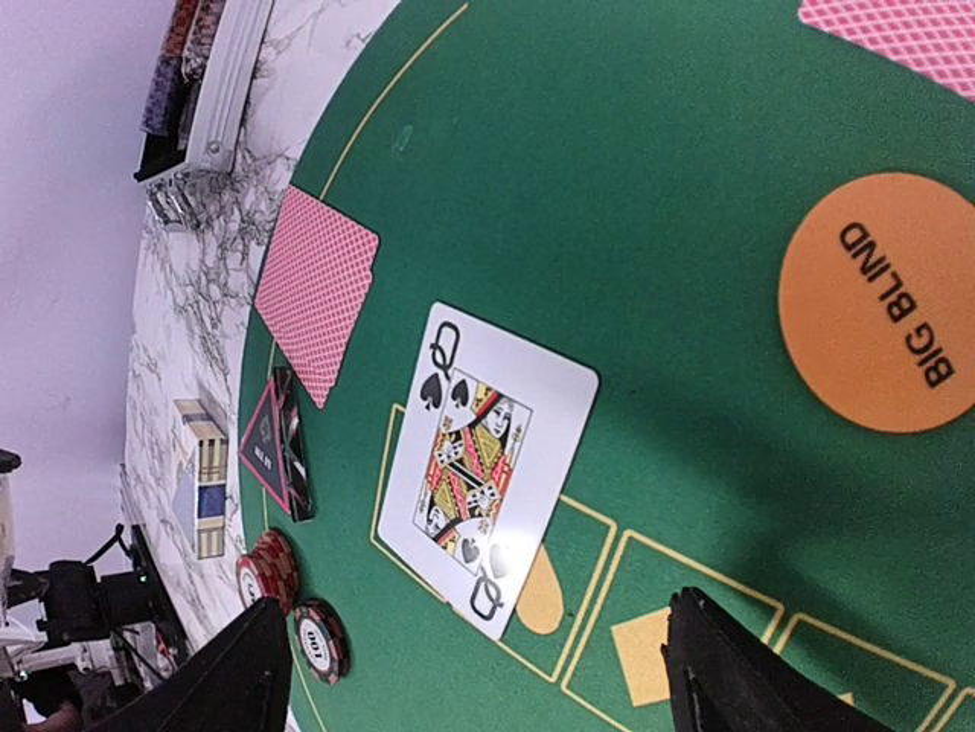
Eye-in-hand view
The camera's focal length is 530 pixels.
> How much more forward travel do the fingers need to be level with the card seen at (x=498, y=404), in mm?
64 mm more.
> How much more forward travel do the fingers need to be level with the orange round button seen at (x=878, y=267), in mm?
16 mm more.
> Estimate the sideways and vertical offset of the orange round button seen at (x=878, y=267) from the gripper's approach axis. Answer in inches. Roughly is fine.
Move 3 in right and 3 in up.
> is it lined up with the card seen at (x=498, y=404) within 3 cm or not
Yes.
